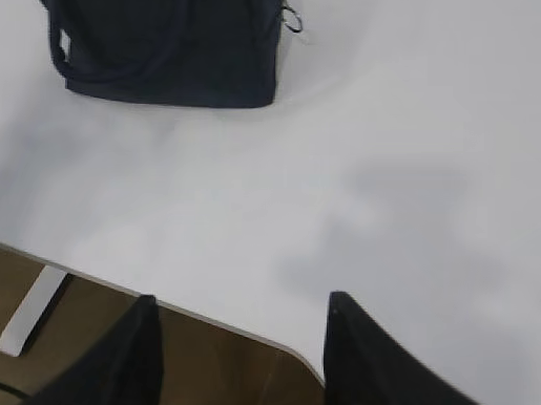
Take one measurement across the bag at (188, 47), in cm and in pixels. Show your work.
Real size ≈ 20.8 cm
Edges: (50, 47), (276, 47)
Apparent size = 276 − 50 = 226 px
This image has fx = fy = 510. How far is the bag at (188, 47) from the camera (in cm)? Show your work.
Depth = focal length × real size ÷ apparent size = 510 × 20.8 ÷ 226 = 46.9 cm
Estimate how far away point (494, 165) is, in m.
0.492
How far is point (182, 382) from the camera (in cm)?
119.2
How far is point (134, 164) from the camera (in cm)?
52.3
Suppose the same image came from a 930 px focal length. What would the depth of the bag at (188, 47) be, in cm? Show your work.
Depth = focal length × real size ÷ apparent size = 930 × 20.8 ÷ 226 = 85.6 cm
